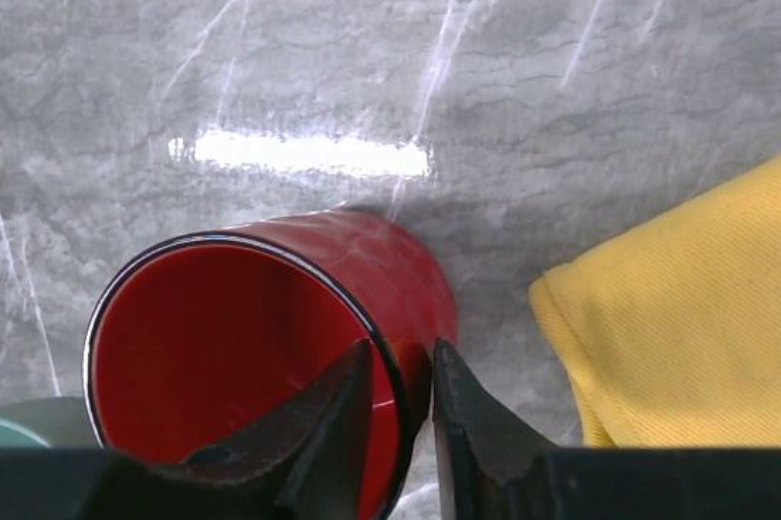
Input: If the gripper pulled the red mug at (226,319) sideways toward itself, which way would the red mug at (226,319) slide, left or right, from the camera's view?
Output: right
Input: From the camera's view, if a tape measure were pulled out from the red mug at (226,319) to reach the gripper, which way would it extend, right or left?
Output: right
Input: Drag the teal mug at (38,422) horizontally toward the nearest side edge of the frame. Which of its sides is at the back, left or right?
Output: right
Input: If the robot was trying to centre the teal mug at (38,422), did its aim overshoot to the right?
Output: yes
